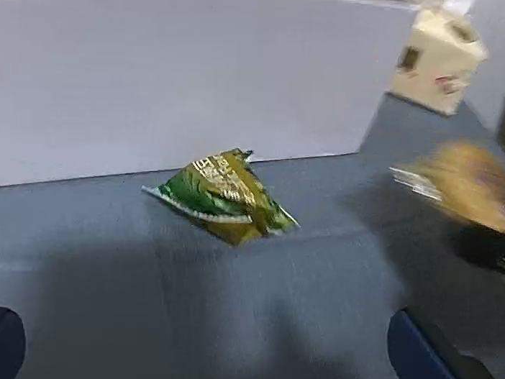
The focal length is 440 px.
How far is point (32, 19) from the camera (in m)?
0.172
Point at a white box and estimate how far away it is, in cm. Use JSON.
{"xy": [138, 87], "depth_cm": 21.6}
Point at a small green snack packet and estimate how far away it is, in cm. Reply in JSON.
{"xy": [225, 195], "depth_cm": 21.9}
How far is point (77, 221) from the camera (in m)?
0.235
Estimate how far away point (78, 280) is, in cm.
21.2
